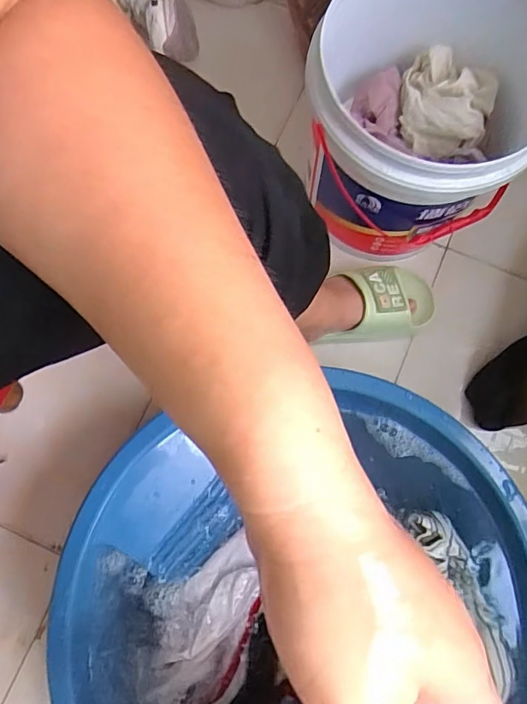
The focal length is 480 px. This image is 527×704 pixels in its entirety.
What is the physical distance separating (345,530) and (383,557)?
0.014 meters

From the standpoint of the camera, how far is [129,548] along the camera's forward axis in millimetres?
497

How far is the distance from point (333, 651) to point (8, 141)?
0.187 m

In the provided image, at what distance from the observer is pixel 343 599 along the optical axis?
132 mm

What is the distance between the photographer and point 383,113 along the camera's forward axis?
610 millimetres

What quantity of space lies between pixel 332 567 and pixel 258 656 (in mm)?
440

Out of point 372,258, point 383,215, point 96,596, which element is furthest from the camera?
point 372,258

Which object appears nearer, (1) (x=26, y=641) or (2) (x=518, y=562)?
(2) (x=518, y=562)

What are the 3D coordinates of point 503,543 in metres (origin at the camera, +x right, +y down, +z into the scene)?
(0.252, 0.201, 0.508)

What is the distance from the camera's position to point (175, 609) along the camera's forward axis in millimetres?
496

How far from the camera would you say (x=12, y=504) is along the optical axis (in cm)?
63.7

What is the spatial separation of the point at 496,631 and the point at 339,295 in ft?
1.341

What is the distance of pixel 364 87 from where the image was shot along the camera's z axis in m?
0.620

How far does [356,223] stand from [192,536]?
0.425 metres

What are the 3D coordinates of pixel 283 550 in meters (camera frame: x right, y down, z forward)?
(0.006, 0.057, 0.138)

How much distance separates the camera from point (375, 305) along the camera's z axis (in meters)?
0.634

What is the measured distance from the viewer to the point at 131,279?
0.160m

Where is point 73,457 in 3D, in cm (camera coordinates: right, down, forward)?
(-25.8, 14.3, 65.4)

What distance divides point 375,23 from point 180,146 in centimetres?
58.0

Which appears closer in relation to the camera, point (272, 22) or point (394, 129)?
point (394, 129)

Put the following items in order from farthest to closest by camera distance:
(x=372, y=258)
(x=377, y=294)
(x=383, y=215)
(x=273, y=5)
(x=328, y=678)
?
(x=273, y=5)
(x=372, y=258)
(x=377, y=294)
(x=383, y=215)
(x=328, y=678)

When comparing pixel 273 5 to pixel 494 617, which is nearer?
pixel 494 617

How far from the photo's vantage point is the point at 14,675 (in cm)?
58.9
